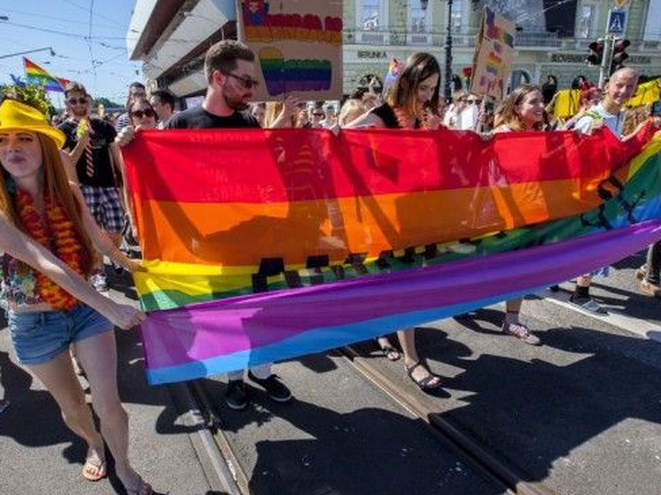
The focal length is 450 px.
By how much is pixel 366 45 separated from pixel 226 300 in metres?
30.5

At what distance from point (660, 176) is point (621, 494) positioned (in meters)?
3.11

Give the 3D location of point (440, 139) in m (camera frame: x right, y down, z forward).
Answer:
(0.75, -0.74, 3.18)

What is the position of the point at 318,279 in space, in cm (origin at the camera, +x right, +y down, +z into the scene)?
(-8, 20, 279)

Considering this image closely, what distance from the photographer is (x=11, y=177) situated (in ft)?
6.59

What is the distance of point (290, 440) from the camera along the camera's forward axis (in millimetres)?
2867

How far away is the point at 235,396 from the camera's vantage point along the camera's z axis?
3163 mm

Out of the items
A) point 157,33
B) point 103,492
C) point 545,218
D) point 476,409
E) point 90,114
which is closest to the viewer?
point 103,492

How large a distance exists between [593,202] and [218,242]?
10.7 feet

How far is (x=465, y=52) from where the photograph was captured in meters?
32.1

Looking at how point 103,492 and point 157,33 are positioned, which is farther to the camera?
point 157,33

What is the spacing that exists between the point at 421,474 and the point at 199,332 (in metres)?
1.47

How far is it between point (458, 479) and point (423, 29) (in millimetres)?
33176

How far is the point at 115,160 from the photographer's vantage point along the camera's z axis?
4420 millimetres

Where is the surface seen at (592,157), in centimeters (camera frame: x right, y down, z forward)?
(222, -76, 404)

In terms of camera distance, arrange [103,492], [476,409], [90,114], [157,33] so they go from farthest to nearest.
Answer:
[157,33] → [90,114] → [476,409] → [103,492]

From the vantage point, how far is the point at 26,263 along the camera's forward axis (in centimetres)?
198

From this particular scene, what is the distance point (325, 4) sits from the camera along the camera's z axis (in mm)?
3006

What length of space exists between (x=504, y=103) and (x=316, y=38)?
6.36 ft

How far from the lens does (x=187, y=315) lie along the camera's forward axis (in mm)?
2324

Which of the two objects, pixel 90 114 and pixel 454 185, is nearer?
pixel 454 185

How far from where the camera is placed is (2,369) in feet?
12.3
